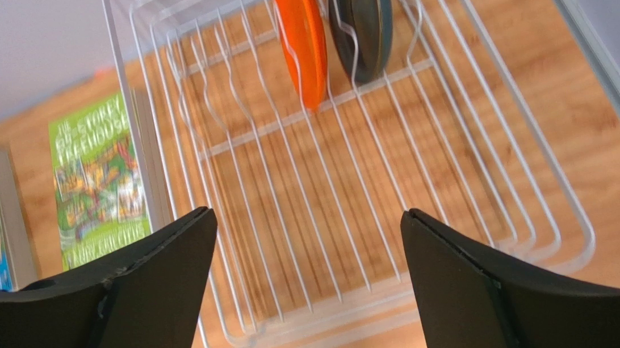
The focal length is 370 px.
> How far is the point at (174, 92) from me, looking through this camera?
I'd estimate 45.3cm.
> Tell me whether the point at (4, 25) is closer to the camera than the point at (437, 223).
Nope
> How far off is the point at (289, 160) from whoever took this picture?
I'd say 40.7cm.
